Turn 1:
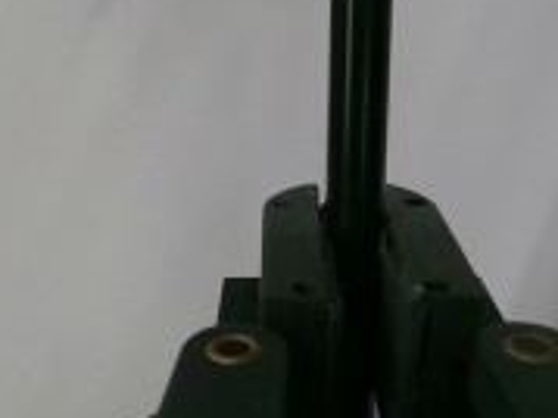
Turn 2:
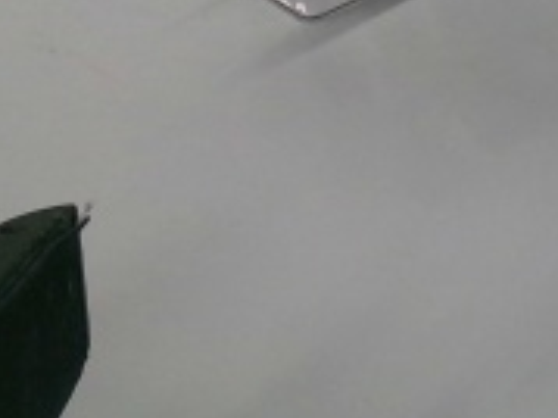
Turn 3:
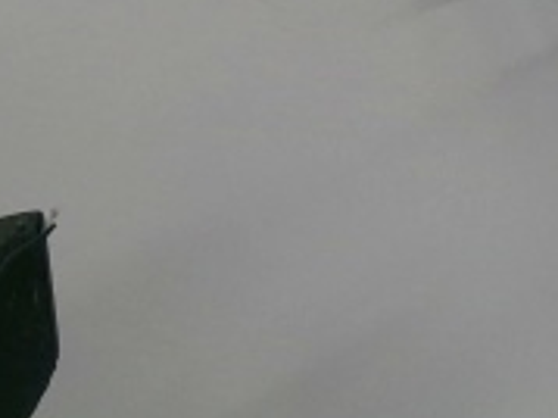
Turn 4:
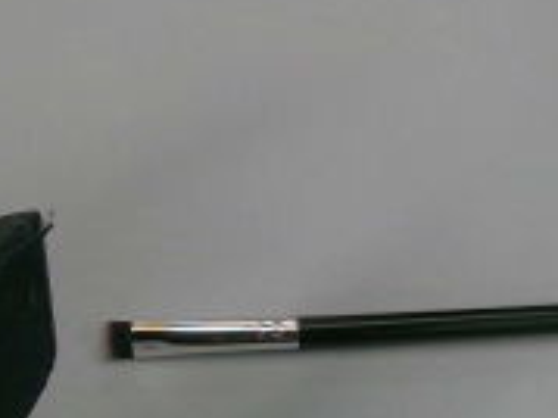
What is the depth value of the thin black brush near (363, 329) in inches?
About 6.7in from the camera.
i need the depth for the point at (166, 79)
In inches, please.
That's 8.7in.
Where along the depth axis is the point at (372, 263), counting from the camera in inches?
It's roughly 7.2in from the lens.
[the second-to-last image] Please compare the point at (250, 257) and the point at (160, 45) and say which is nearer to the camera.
The point at (250, 257), I think.
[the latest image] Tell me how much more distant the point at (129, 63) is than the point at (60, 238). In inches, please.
1.5in behind.
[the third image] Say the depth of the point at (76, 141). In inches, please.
I'd say 10.8in.
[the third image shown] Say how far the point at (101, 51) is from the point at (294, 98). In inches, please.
Somewhere around 3.8in.
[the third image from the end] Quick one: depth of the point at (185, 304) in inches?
Looks like 9.0in.
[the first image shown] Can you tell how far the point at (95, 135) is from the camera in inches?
Looks like 9.9in.
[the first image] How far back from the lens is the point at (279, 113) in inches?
Close to 8.6in.
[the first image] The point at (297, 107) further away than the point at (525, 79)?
yes
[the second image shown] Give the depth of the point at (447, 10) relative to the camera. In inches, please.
Looks like 13.6in.
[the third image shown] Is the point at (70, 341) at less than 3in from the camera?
no
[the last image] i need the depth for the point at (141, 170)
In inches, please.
It's 7.9in away.
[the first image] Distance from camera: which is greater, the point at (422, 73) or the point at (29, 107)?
I think the point at (29, 107).
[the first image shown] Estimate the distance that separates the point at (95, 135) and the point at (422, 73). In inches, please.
~4.8in
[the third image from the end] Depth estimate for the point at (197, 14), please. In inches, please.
About 13.8in from the camera.
